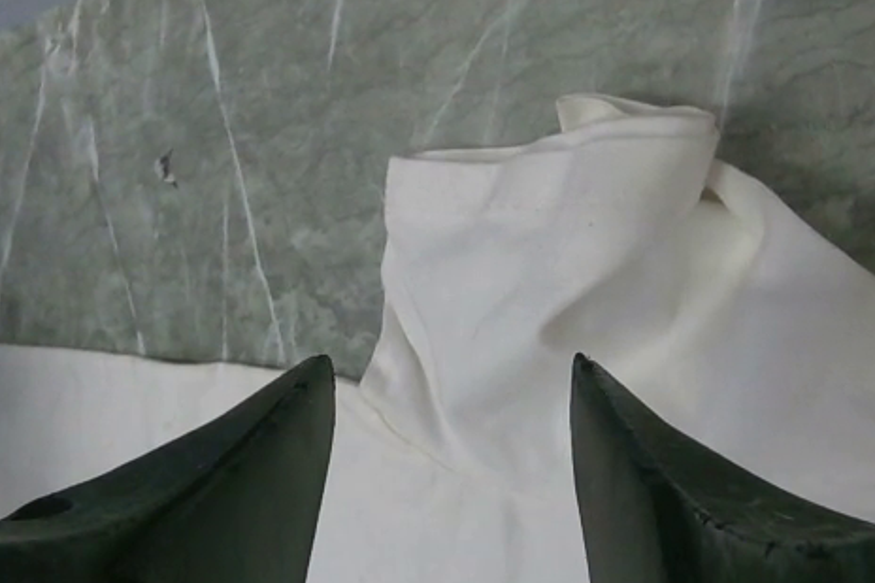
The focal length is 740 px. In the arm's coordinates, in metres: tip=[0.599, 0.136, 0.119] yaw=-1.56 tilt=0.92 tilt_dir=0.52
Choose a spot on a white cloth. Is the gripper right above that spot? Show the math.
White cloth: at (604, 240)
Going straight down, the gripper lands at: (588, 327)
Gap right in the picture ≈ 0.007 m
Gap up in the picture ≈ 0.025 m
Picture right, in the arm's axes = (cos(yaw), sin(yaw)) = (cos(-1.56), sin(-1.56)) = (0.011, -1.000)
Picture up, in the arm's axes = (-sin(yaw), cos(yaw)) = (1.000, 0.011)
Move = gap right * picture right + gap up * picture up = 0.007 * (0.011, -1.000) + 0.025 * (1.000, 0.011) = (0.025, -0.007) m
Goal = tip + move = (0.599, 0.136) + (0.025, -0.007) = (0.624, 0.129) m
Distance to move = sqrt(0.025^2 + (-0.007)^2) = 0.026 m
Lined up (within 0.02 m)? 0.026 >= 0.02, so no
